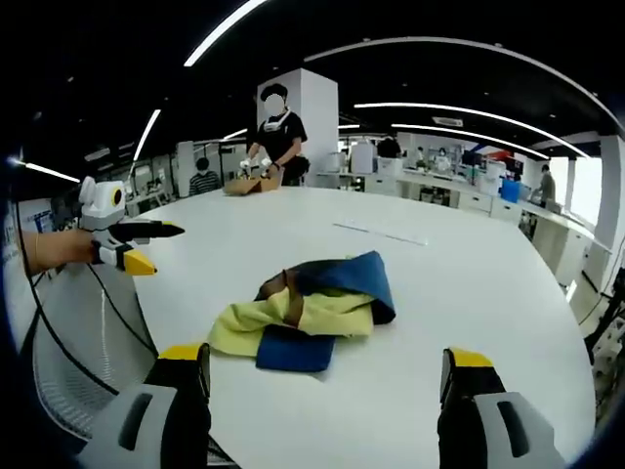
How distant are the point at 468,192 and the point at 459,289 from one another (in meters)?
2.101

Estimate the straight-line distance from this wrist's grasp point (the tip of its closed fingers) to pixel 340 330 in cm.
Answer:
10.9

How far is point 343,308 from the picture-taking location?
0.796 feet

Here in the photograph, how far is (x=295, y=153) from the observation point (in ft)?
5.089

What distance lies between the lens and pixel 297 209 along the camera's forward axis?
84.2cm

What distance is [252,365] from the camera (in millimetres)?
210

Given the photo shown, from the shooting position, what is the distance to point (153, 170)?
12.983 feet

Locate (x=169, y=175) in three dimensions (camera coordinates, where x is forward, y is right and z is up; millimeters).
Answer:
(4344, -4256, 2159)

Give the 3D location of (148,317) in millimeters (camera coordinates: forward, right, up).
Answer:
(263, -311, -116)

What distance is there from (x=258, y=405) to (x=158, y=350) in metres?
0.178

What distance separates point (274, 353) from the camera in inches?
8.69

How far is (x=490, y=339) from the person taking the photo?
0.206 metres

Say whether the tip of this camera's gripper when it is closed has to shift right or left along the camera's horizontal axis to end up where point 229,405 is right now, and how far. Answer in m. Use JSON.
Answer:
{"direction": "left", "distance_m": 0.108}

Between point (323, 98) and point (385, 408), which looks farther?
point (323, 98)

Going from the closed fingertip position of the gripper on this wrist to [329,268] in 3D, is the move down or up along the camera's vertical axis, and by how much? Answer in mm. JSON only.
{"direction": "up", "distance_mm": 32}

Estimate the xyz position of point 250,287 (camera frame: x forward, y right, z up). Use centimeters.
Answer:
(35.5, -12.9, -6.4)

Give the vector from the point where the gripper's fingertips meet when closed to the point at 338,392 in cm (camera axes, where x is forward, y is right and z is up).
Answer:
(5.3, 0.6, -9.1)

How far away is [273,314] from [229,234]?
45.4 cm

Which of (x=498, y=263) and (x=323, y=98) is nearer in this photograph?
(x=498, y=263)

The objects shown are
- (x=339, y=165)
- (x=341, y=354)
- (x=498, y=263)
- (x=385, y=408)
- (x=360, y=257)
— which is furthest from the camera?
(x=339, y=165)

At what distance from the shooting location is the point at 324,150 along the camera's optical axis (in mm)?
3106

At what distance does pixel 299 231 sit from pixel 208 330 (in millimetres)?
409

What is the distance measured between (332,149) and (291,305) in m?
3.533

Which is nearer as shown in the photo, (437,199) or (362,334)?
(362,334)

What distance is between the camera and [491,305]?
267 millimetres

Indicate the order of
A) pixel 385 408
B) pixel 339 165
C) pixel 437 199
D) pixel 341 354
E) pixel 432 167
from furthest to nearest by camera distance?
pixel 432 167 → pixel 437 199 → pixel 339 165 → pixel 341 354 → pixel 385 408

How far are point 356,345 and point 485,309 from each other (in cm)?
23.8
